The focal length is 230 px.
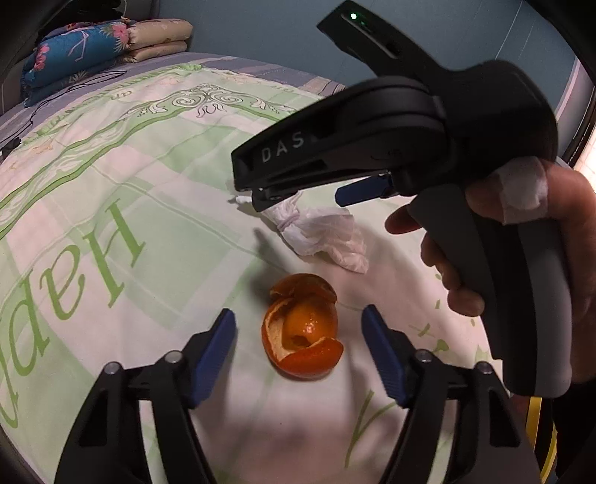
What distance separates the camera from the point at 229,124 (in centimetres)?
29.6

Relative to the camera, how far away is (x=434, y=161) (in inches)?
2.65

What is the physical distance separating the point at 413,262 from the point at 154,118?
1.369 feet

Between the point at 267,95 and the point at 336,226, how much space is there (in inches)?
16.95

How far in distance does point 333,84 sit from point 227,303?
55.42 inches

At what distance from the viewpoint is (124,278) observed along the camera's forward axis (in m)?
0.126

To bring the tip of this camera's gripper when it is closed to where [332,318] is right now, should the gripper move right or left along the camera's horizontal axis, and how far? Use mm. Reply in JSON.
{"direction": "right", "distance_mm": 20}

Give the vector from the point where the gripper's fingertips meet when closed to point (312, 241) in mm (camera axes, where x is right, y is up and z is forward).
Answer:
(12, 44, 52)

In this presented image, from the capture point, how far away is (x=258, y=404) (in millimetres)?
107

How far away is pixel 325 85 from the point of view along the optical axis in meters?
0.966

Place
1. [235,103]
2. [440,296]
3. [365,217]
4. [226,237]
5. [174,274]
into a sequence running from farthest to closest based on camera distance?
[235,103] → [365,217] → [440,296] → [226,237] → [174,274]

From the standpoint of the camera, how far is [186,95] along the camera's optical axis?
346 mm

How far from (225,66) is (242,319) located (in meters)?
1.225

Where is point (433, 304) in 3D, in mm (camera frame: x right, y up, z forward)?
(130, -50, 189)

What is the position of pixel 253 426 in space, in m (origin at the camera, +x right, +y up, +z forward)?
(-0.024, -0.095, 0.097)

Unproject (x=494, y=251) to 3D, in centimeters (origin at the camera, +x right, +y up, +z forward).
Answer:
(7.7, 0.0, 6.5)

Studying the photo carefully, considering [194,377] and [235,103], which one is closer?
[194,377]

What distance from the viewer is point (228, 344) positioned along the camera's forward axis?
107 millimetres

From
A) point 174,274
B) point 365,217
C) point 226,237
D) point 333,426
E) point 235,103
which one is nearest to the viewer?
point 333,426

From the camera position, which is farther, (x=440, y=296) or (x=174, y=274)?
(x=440, y=296)

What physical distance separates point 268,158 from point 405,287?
17.4 cm

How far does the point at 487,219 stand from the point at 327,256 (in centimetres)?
14.2

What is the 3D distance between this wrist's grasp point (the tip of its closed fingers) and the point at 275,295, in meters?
0.021

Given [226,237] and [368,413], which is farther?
[226,237]

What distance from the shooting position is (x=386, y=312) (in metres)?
0.176

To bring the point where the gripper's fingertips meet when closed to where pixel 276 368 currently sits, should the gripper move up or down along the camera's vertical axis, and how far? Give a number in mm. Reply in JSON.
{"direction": "down", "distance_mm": 34}

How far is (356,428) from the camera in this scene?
11.0 centimetres
